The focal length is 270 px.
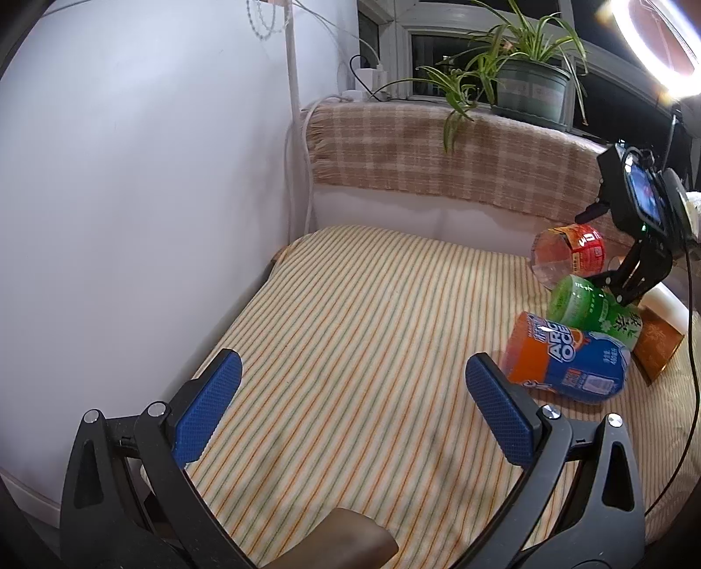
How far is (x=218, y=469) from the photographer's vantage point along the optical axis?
151 mm

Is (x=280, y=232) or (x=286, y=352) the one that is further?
(x=280, y=232)

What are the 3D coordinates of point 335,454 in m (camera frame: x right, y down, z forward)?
(-0.012, 0.133, 0.169)

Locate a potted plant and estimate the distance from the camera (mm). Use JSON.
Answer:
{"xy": [530, 92], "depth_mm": 289}

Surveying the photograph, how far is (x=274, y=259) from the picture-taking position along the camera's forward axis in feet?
1.387

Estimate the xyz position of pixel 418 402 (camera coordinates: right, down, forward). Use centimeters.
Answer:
(5.5, 10.4, 20.1)

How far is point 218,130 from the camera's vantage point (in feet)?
0.836

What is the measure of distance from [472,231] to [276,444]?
1.274 feet

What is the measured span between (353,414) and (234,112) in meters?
0.354

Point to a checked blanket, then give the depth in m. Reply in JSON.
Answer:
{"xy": [438, 162], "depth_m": 0.345}

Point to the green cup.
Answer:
[587,307]

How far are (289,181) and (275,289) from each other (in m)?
0.196

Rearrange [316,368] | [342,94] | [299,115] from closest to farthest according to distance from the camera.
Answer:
[316,368]
[299,115]
[342,94]

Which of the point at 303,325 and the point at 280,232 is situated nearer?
the point at 303,325

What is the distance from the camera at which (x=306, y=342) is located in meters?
0.259

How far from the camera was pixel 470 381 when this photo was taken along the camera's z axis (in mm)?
99

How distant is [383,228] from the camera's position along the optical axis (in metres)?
0.447

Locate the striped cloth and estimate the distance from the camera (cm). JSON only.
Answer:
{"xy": [351, 333], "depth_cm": 26.7}

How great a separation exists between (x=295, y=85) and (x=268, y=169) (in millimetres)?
152

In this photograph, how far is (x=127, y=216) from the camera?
180 millimetres

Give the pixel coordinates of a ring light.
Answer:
(657, 48)

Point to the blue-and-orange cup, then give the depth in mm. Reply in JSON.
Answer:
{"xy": [565, 363], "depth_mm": 154}

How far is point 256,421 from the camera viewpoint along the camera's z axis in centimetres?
19.0
